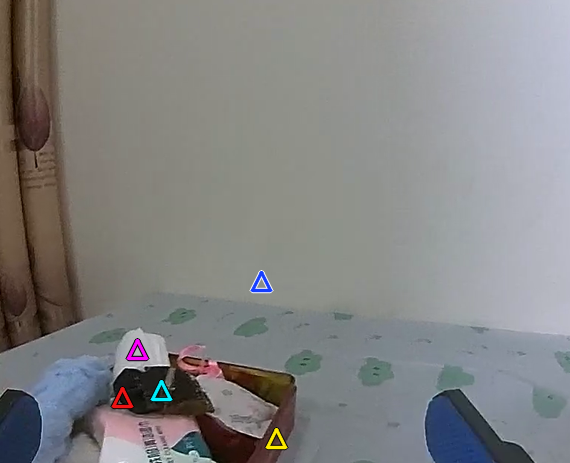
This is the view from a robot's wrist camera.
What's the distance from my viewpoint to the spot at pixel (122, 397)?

294mm

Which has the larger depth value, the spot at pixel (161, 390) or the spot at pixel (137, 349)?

the spot at pixel (137, 349)

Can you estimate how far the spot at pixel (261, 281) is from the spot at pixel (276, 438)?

427mm

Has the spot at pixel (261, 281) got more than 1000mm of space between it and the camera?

no

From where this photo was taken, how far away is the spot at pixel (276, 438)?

351mm

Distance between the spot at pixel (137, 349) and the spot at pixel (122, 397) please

100mm

